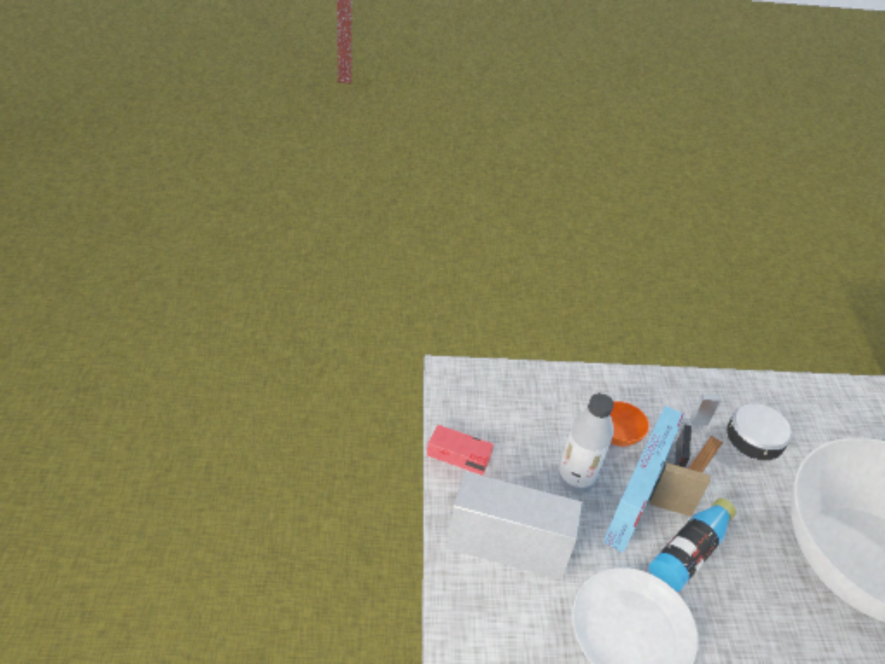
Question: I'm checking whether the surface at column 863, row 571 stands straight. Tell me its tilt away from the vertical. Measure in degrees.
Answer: 90

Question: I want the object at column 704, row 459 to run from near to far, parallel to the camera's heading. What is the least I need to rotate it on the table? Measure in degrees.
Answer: 34

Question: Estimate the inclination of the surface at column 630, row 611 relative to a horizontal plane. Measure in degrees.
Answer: 0

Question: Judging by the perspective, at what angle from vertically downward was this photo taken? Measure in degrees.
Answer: 46

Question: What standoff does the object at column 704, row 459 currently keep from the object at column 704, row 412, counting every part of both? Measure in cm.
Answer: 2

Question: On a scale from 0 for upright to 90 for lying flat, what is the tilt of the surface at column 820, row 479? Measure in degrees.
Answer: 33

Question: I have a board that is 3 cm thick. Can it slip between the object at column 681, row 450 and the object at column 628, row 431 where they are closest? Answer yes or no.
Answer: yes

